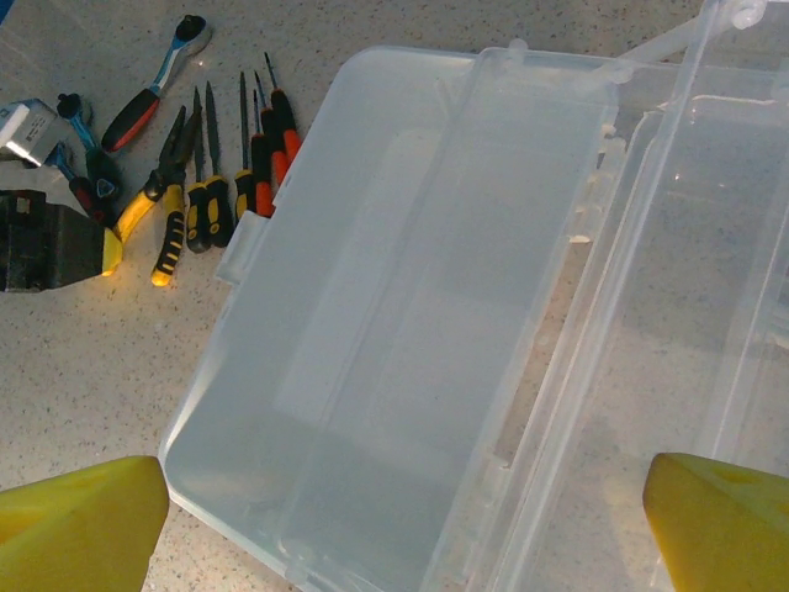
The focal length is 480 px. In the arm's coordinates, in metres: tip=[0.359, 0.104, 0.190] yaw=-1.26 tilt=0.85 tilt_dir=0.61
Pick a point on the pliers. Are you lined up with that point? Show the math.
Pliers: pixel (165, 181)
Where the gripper would land if lowered straight down: (509, 475)
Error right in the picture: about -0.257 m
Error up in the picture: about 0.227 m
Picture right, in the arm's axes = (cos(yaw), sin(yaw)) = (cos(-1.26), sin(-1.26)) = (0.306, -0.952)
Picture up, in the arm's axes = (-sin(yaw), cos(yaw)) = (0.952, 0.306)
Move = error right * picture right + error up * picture up = -0.257 * (0.306, -0.952) + 0.227 * (0.952, 0.306) = (0.137, 0.314) m
New position = tip + move = (0.359, 0.104) + (0.137, 0.314) = (0.496, 0.418) m
Distance to move = sqrt(0.137^2 + 0.314^2) = 0.343 m
Lined up (within 0.02 m)? 0.343 >= 0.02, so no
